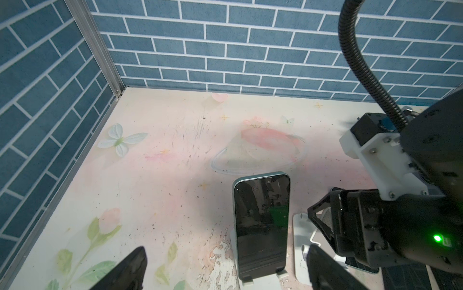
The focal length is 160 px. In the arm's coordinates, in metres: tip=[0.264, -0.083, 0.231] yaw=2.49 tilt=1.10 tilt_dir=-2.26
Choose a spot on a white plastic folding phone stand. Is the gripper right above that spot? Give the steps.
White plastic folding phone stand: pixel (270, 279)
Where the gripper would land: (212, 275)
Offset right in the image ≈ 0.083 m
Offset up in the image ≈ -0.007 m
Image right, in the arm's axes = (cos(yaw), sin(yaw)) = (cos(2.49), sin(2.49)) = (-0.795, 0.606)
Image up, in the arm's axes = (-sin(yaw), cos(yaw)) = (-0.606, -0.795)
Move = offset right × image right + offset up × image up = 0.083 × (-0.795, 0.606) + (-0.007) × (-0.606, -0.795) = (-0.062, 0.056) m
New position = tip + move = (0.264, -0.083) + (-0.062, 0.056) = (0.202, -0.027) m
Length of the move = √((-0.062)² + 0.056²) = 0.084 m
Lined up (within 0.02 m)? 0.084 ≥ 0.02, so no
